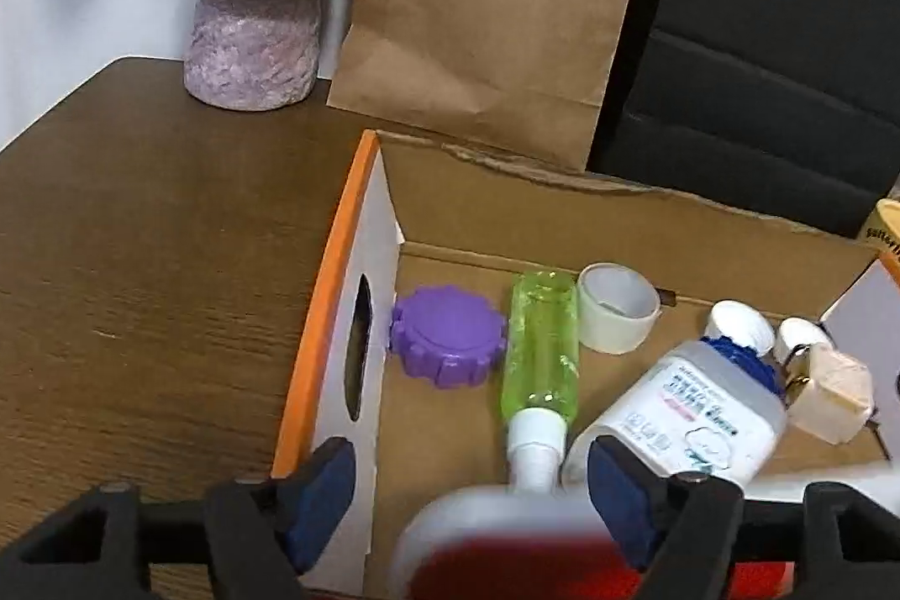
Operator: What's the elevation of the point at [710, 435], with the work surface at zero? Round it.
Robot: Relative to the work surface, the height of the point at [710, 435] is 4 cm.
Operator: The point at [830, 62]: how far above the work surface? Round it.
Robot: Relative to the work surface, the height of the point at [830, 62] is 15 cm.
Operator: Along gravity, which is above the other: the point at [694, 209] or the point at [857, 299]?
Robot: Of the point at [694, 209] and the point at [857, 299], the point at [694, 209] is higher.
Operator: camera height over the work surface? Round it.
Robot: The lens's height over the work surface is 21 cm.
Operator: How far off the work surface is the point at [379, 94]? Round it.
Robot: Relative to the work surface, the height of the point at [379, 94] is 2 cm.
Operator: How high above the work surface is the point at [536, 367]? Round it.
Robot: Measured up from the work surface, the point at [536, 367] is at 3 cm.
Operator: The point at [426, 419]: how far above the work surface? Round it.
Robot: The point at [426, 419] is 0 cm above the work surface.
